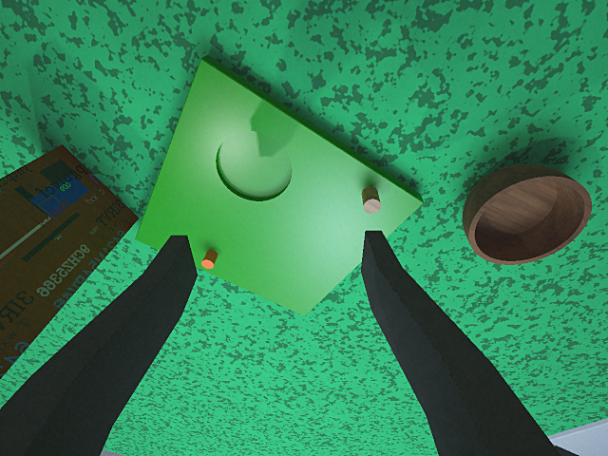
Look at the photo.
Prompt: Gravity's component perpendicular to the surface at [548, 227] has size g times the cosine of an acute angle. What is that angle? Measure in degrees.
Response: 78

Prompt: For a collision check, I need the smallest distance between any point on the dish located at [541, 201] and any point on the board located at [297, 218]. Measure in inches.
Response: 1.0

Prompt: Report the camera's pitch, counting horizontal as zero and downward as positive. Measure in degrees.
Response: 53

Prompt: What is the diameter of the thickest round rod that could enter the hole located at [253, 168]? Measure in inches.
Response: 1.8

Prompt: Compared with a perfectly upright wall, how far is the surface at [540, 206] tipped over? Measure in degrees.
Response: 90

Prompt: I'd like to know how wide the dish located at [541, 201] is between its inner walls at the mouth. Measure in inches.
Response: 2.2

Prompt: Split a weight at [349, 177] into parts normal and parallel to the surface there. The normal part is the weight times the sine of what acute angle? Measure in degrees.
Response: 90

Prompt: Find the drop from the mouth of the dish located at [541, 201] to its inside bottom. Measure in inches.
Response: 0.8

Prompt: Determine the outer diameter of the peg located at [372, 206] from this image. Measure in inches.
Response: 0.4

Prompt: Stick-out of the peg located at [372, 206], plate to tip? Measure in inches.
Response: 0.6

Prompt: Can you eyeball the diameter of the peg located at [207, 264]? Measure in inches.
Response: 0.4

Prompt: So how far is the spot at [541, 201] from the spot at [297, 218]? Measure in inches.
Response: 6.0

